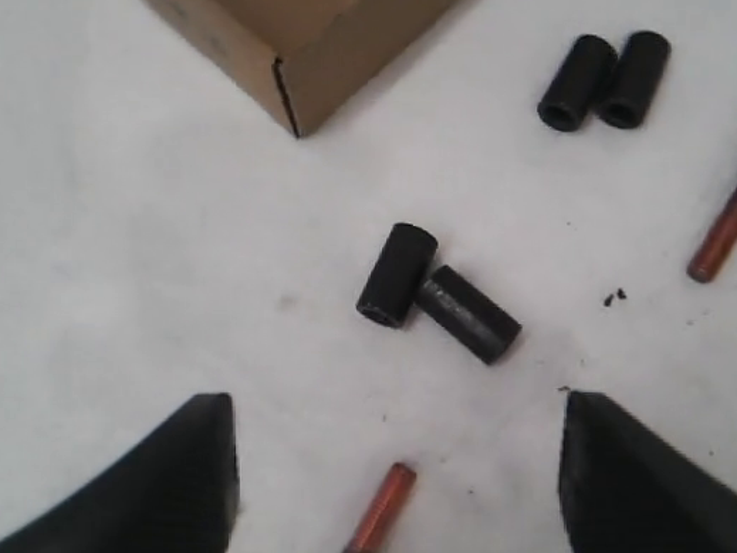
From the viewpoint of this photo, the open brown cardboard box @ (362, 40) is 266 millimetres away.
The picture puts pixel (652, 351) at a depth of 239 millimetres.
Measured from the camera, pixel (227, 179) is 281 millimetres away.
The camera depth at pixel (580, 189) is 260 millimetres.
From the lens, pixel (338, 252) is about 265 millimetres away.
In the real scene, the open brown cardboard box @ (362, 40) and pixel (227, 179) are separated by 76 millimetres, point to point.
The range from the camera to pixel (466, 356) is 246 millimetres.
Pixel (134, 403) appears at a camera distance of 256 millimetres.
